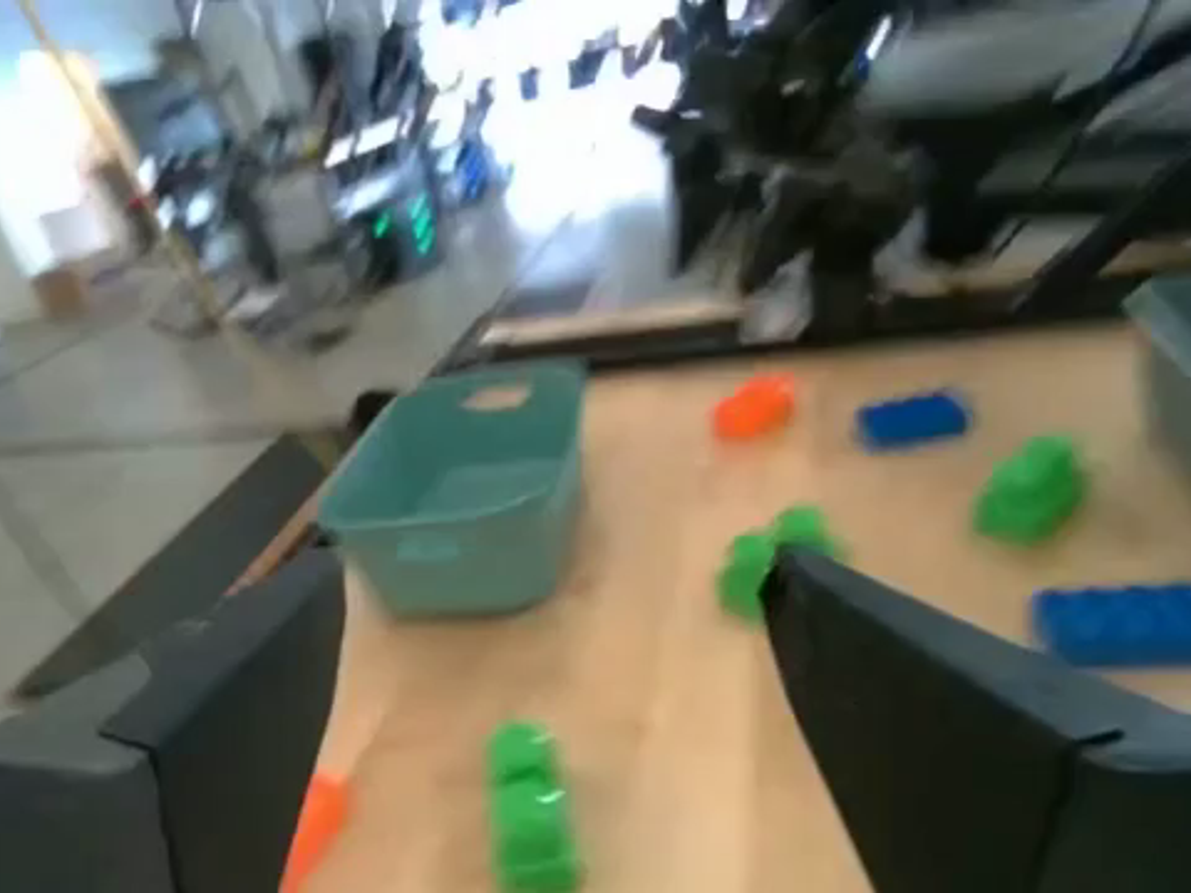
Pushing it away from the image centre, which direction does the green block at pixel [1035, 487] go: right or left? right
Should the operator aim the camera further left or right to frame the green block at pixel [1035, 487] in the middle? right
